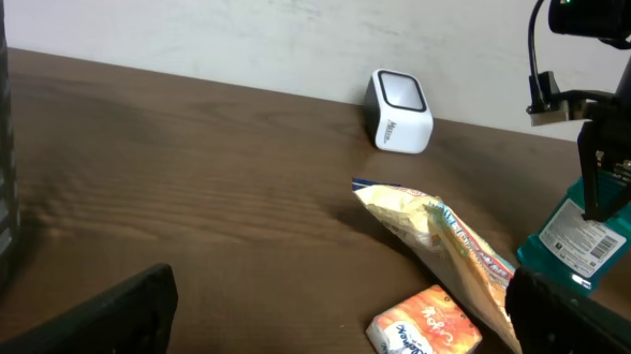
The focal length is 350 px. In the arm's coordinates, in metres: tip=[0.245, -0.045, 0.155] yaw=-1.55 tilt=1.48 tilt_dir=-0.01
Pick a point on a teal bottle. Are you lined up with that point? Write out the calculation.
Teal bottle: pixel (576, 247)
Where the gripper would land if lowered vertically: below the picture
Error right in the picture ≈ 0.267 m
Error up in the picture ≈ 0.177 m
Picture right, in the arm's axes = (cos(yaw), sin(yaw)) = (cos(-1.55), sin(-1.55)) = (0.021, -1.000)
Picture up, in the arm's axes = (-sin(yaw), cos(yaw)) = (1.000, 0.021)
Move = error right × picture right + error up × picture up = 0.267 × (0.021, -1.000) + 0.177 × (1.000, 0.021) = (0.183, -0.263) m
Target = tip + move = (0.245, -0.045) + (0.183, -0.263) = (0.428, -0.308) m
Length of the move = √(0.183² + (-0.263)²) = 0.320 m
Lined up (within 0.02 m)? 0.320 ≥ 0.02, so no
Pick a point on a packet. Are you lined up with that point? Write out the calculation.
Packet: pixel (455, 252)
Where the gripper would land if lowered vertically: below the picture
Error right in the picture ≈ 0.127 m
Error up in the picture ≈ 0.137 m
Picture right, in the arm's axes = (cos(yaw), sin(yaw)) = (cos(-1.55), sin(-1.55)) = (0.021, -1.000)
Picture up, in the arm's axes = (-sin(yaw), cos(yaw)) = (1.000, 0.021)
Move = error right × picture right + error up × picture up = 0.127 × (0.021, -1.000) + 0.137 × (1.000, 0.021) = (0.140, -0.124) m
Target = tip + move = (0.245, -0.045) + (0.140, -0.124) = (0.385, -0.169) m
Length of the move = √(0.140² + (-0.124)²) = 0.187 m
Lined up (within 0.02 m)? 0.187 ≥ 0.02, so no
